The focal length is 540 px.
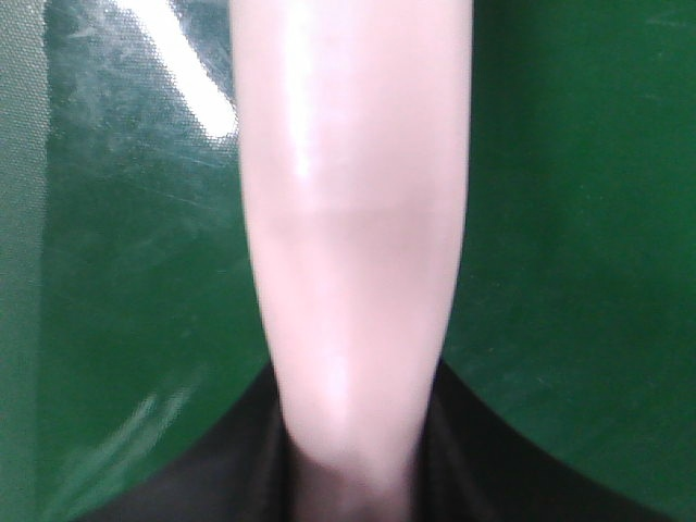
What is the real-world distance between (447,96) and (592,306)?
13.9 centimetres

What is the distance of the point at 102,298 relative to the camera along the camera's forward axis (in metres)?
0.20

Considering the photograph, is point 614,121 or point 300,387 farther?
point 614,121

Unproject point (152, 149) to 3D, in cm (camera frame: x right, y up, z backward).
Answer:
(-6.9, 3.2, -18.8)

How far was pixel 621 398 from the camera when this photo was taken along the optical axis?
0.21 m

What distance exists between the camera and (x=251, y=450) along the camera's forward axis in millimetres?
75

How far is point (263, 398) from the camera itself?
90mm

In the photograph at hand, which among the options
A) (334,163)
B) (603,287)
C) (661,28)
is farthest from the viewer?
(603,287)

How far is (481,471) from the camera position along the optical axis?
0.07m

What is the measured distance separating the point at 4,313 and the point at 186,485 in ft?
0.57

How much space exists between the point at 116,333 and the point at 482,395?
0.463 ft

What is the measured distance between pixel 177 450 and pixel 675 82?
227 mm

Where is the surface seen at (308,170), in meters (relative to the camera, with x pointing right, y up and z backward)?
(-0.006, 0.011, -0.083)

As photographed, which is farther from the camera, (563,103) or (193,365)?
(193,365)

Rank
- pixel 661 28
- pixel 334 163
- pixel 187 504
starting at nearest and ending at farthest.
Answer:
pixel 187 504 → pixel 334 163 → pixel 661 28

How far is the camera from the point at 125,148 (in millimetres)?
188

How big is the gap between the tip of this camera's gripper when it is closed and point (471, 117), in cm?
10.2

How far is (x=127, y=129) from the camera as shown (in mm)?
187

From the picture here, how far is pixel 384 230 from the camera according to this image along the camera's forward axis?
0.281 ft

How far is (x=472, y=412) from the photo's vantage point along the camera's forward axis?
8.5 cm

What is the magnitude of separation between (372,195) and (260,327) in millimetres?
131

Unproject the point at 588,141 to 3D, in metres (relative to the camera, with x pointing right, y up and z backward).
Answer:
(0.081, 0.034, -0.185)

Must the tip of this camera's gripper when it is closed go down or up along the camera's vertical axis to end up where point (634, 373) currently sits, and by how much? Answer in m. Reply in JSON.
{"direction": "down", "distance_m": 0.020}

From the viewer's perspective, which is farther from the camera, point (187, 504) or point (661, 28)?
point (661, 28)

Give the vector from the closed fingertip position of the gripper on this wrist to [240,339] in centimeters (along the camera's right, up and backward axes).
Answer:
(-4.1, -0.7, -8.5)

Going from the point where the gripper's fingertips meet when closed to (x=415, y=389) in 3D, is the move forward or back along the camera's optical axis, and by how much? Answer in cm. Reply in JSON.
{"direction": "back", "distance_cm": 2.8}
